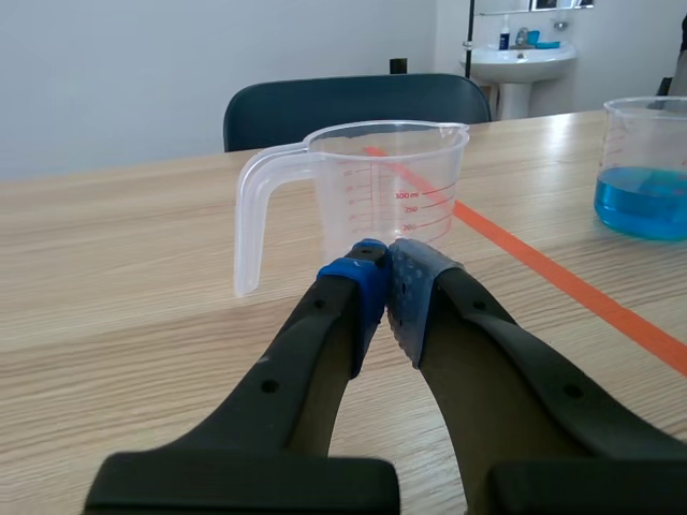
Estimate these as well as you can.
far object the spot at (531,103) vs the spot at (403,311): The spot at (531,103)
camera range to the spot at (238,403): 7.1 centimetres
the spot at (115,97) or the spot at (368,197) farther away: The spot at (115,97)
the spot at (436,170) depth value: 21.5 centimetres
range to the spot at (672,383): 18.6 centimetres
